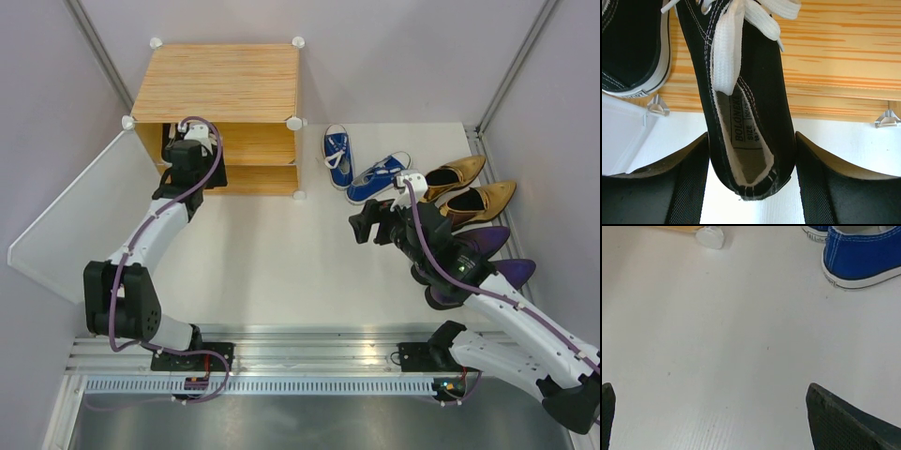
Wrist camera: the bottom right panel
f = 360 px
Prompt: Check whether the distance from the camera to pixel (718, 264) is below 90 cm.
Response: yes

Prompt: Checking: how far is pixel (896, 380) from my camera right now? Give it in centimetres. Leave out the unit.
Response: 37.4

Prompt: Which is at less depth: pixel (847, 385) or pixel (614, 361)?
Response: pixel (847, 385)

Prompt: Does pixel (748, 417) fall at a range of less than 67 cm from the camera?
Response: yes

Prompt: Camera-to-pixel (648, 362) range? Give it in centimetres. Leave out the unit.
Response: 43.1

